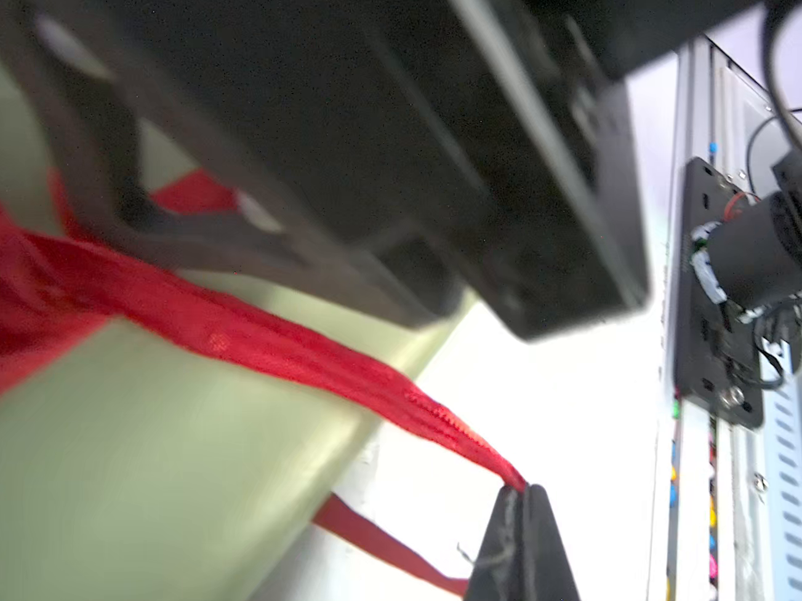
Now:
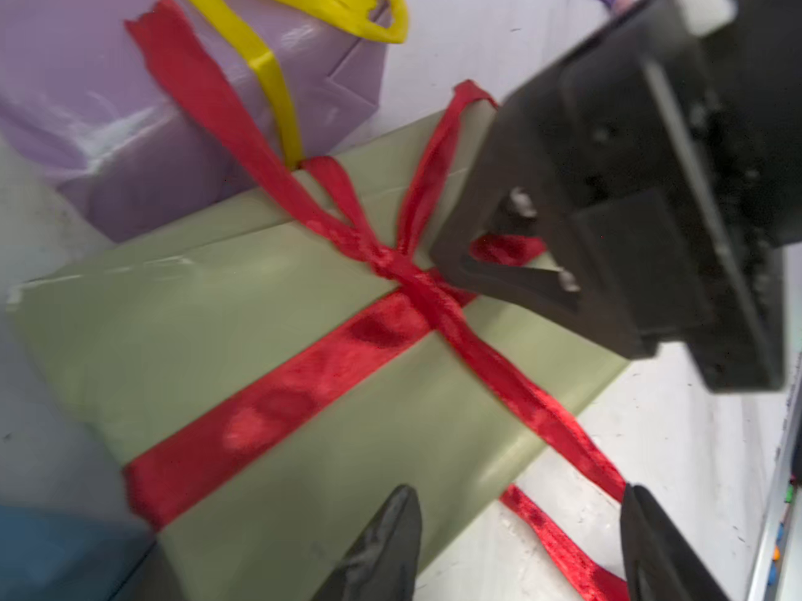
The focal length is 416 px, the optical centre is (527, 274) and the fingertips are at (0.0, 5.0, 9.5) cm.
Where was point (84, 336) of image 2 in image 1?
out of view
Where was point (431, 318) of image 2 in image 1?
[100, 297]
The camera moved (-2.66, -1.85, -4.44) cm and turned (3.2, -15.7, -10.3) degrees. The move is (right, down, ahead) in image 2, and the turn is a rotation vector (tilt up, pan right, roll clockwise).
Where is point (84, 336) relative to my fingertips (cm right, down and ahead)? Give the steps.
Match in image 1: out of view, so can't triangulate
Depth ≈ 11.4 cm
Right of the camera = (x − centre x) × depth / focal length = (84 − 527) × 11.4 / 416 = -12.1 cm
Down from the camera = (y − centre y) × depth / focal length = (336 − 274) × 11.4 / 416 = 1.7 cm
From the fingertips = (right, down, depth) − fingertips = (-12.1, 1.7, 11.4) − (0.0, 5.0, 9.5) = (-12.1, -3.3, 1.9) cm
Between the fingers? no
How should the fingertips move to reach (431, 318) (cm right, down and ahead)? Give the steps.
Match in image 1: (100, 297)
Lens distortion: small
Without the rotation = (100, 297) rotated by (-3.2, 15.7, 10.3) degrees = (286, 261)
Shift in x = 286 − 431 = -145 px
Pixels from centre = 286 − 527 = -241 px
Depth = (focal length × move right − pixels from centre × move ahead) / shift = (416 × (-2.66) − (-241) × (-4.44)) / (-145) = (-1106.56 − 1070.04) / (-145) = -2176.6 / (-145) = 15.0 cm
Right of the camera = (x − centre x) × depth / focal length = (431 − 527) × 15.0 / 416 = -3.5 cm
Down from the camera = (y − centre y) × depth / focal length = (318 − 274) × 15.0 / 416 = 1.6 cm
From the fingertips = (right, down, depth) − fingertips = (-3.5, 1.6, 15.0) − (0.0, 5.0, 9.5) = (-3.5, -3.4, 5.5) cm
Between the fingers? no
